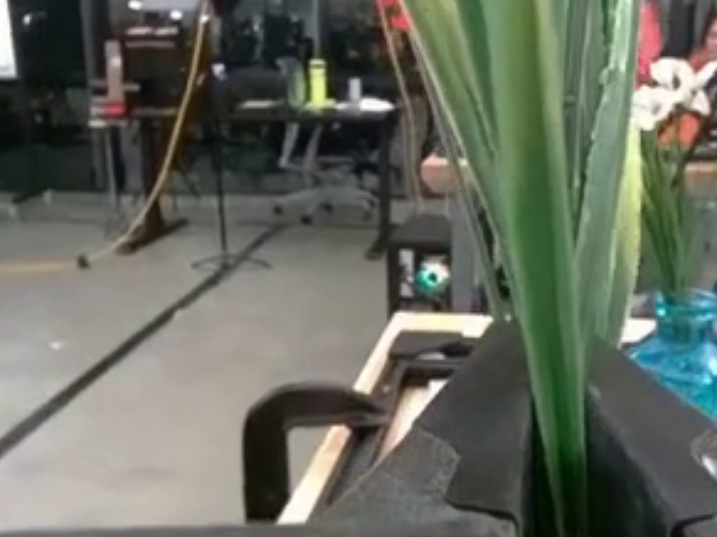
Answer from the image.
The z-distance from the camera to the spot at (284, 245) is 4.46 meters.
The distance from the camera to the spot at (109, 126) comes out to 4.68 meters.
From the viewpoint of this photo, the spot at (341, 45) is 4.47 meters away.
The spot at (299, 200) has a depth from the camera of 4.83 meters.
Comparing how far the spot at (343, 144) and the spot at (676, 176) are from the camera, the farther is the spot at (343, 144).
